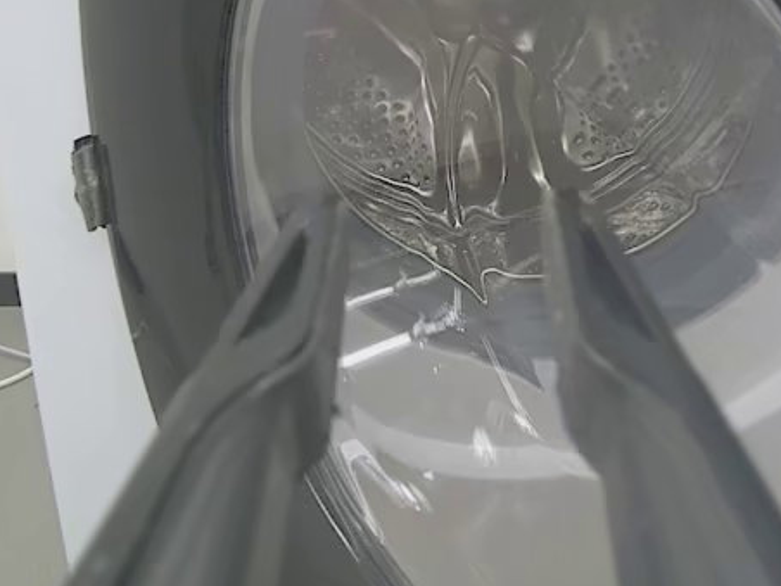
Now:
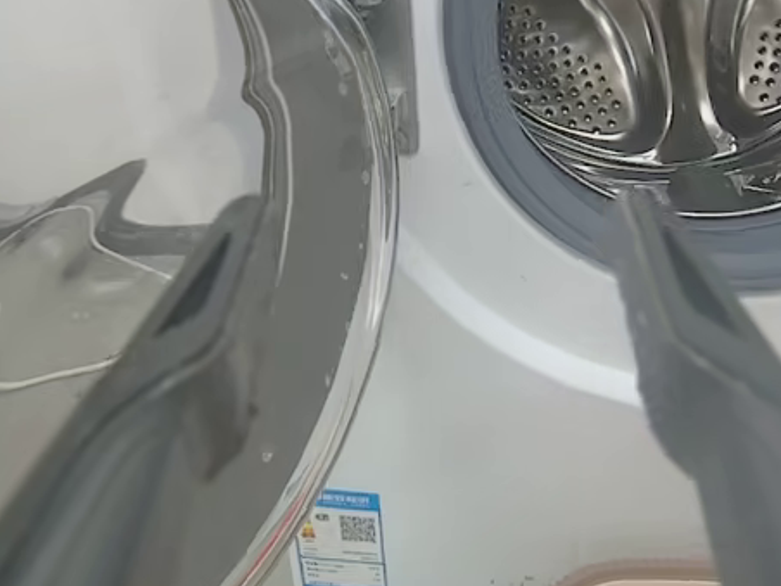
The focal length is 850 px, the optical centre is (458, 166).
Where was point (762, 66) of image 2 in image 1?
[586, 125]
